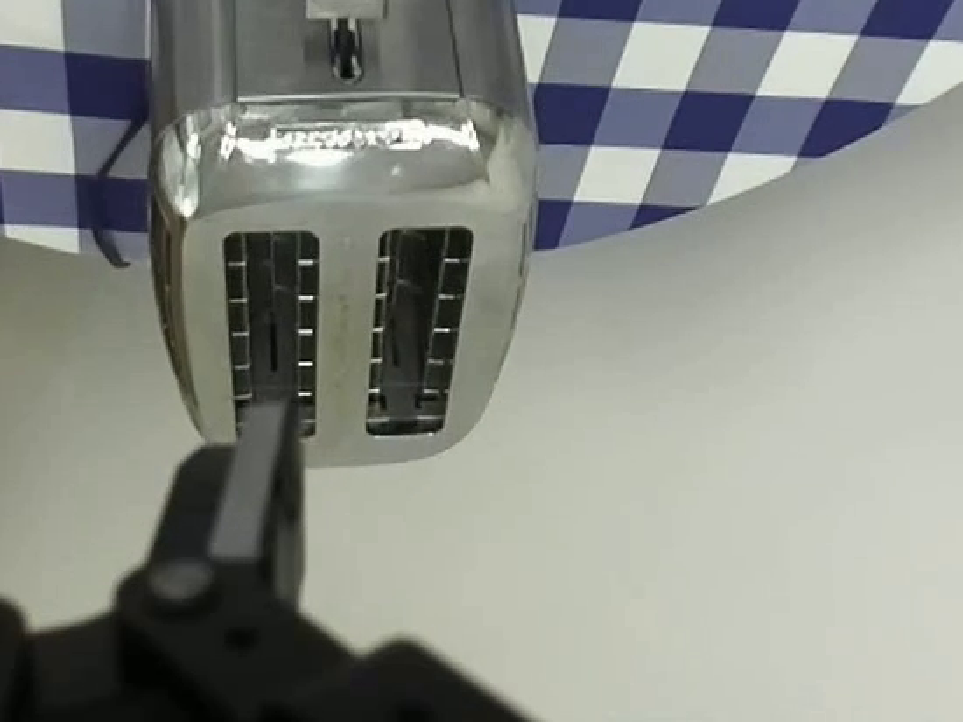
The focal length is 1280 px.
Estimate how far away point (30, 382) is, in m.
1.128
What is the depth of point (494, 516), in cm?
81.8
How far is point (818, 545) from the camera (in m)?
0.733
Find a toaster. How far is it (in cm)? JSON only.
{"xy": [340, 97], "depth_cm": 45.0}
